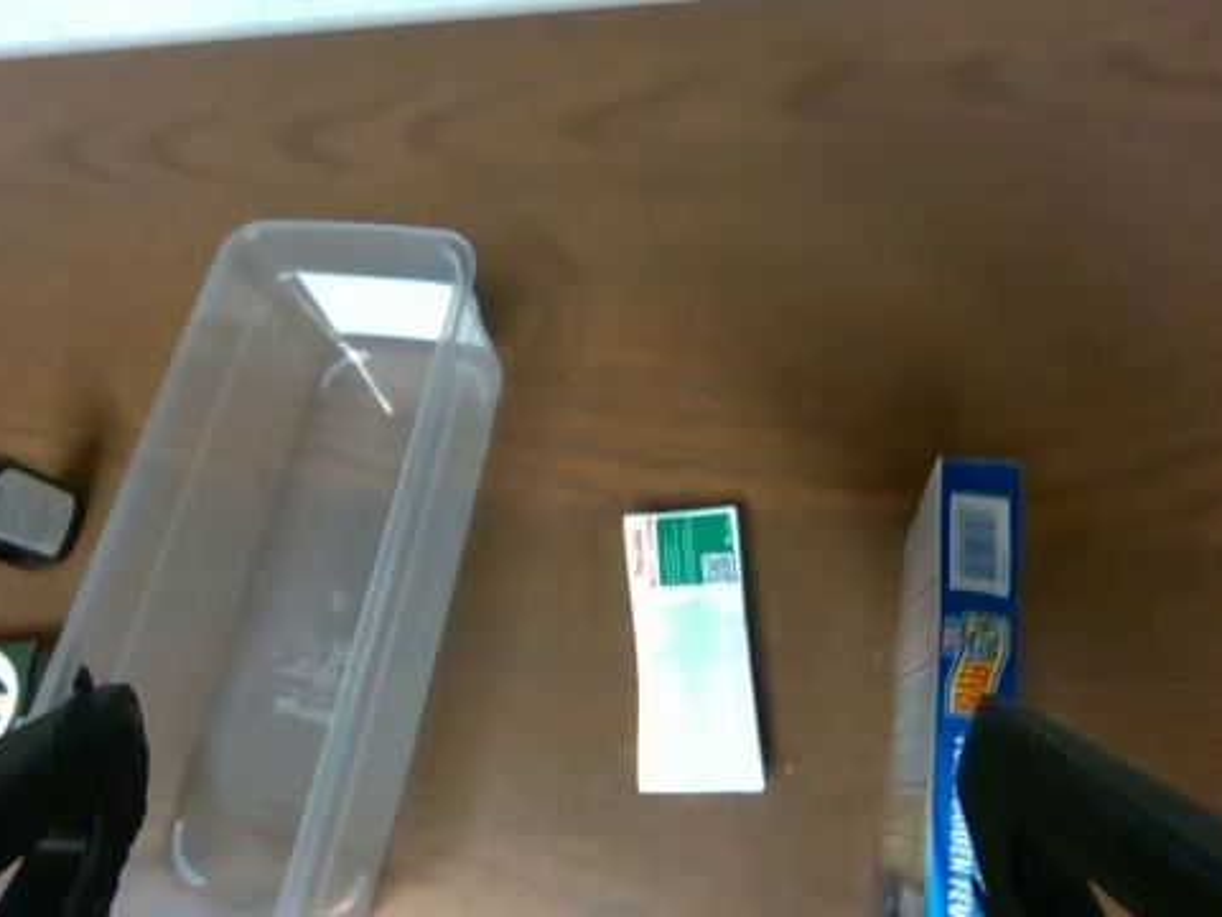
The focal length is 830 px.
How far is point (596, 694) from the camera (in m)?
0.381
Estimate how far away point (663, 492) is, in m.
0.410
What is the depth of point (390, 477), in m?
0.444
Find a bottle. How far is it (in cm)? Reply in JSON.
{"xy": [6, 513], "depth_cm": 42.2}
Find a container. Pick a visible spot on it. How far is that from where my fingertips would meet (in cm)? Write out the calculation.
Where the fingertips would meet: pixel (548, 758), depth ≈ 9.5 cm
Container: pixel (260, 610), depth ≈ 43.1 cm
Ahead = object depth - fingertip depth = 43.1 - 9.5 = 33.6 cm
Right of the fingertips ≈ -15.1 cm
Down from the fingertips ≈ 4.6 cm
Straight-line distance = √(ahead² + right² + down²) = √(33.6² + (-15.1)² + 4.6²) = 37.1 cm
